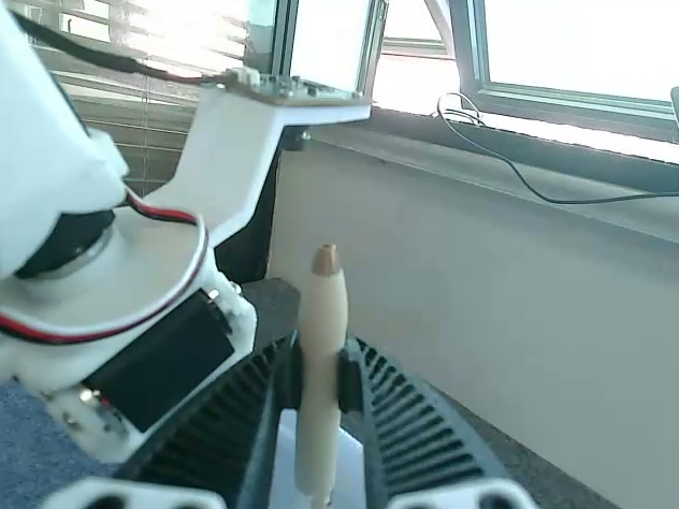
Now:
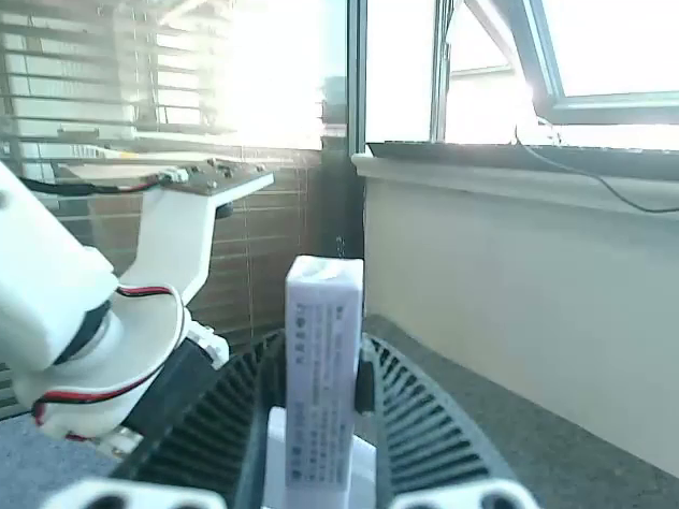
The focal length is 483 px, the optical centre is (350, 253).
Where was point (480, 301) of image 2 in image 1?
[384, 272]
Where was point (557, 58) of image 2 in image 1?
[487, 42]
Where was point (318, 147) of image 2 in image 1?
hidden
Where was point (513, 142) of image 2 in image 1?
[434, 114]
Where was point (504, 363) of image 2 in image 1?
[398, 334]
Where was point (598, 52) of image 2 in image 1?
[526, 42]
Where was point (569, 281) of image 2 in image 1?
[469, 261]
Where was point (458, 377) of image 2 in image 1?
hidden
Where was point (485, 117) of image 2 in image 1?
[412, 91]
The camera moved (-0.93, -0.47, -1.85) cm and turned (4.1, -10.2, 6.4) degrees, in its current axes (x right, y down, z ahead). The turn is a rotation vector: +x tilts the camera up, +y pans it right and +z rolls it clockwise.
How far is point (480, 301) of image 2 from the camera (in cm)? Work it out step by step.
Match in image 1: (384, 272)
Lens distortion: small
Without the rotation = (384, 272) rotated by (-4.1, 10.2, -6.4) degrees = (477, 299)
Disparity in x = 477 - 480 = -3 px, too small to triangulate
Depth by eye ~ 58.5 cm
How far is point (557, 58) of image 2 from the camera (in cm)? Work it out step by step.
Match in image 1: (487, 42)
Lens distortion: small
Without the rotation = (487, 42) rotated by (-4.1, 10.2, -6.4) degrees = (556, 51)
Disparity in y = 51 - 58 = -7 px, too small to triangulate
Depth by eye ~ 81.4 cm
